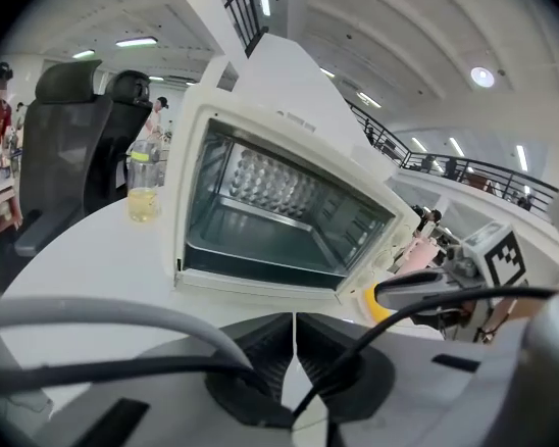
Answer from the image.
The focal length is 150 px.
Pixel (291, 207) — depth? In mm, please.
473
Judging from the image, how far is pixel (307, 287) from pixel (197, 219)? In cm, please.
25.1
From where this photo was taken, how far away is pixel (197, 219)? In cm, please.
24.2
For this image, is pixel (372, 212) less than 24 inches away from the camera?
Yes.
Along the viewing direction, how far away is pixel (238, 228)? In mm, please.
319
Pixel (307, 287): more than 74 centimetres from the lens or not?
No.
